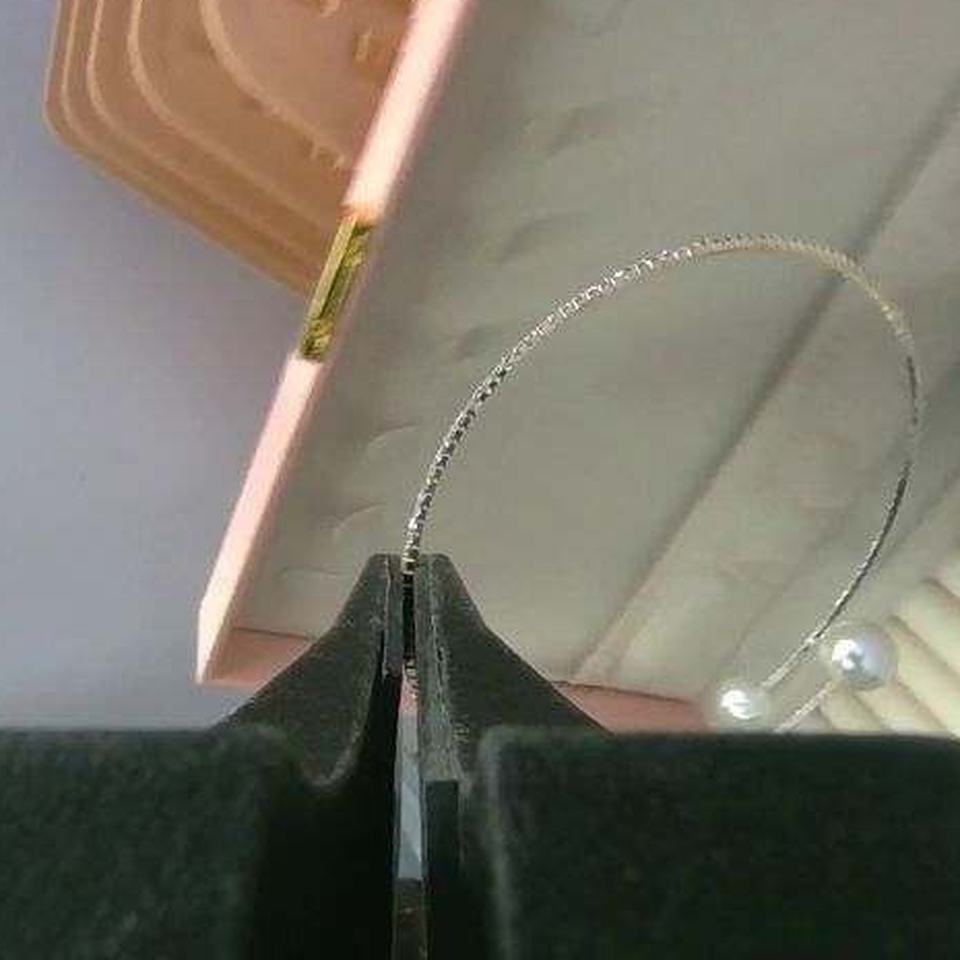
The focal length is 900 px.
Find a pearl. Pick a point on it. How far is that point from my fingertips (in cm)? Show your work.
Where the fingertips would meet: pixel (409, 571), depth ≈ 15.0 cm
Pearl: pixel (855, 645), depth ≈ 24.8 cm
Forward = object depth - fingertip depth = 24.8 - 15.0 = 9.8 cm
Right of the fingertips ≈ 12.3 cm
Down from the fingertips ≈ 3.1 cm
Total distance = √(forward² + right² + down²) = √(9.8² + 12.3² + 3.1²) = 16.0 cm
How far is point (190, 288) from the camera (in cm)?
53.7
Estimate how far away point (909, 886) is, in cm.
3.0
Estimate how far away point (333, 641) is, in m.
0.104
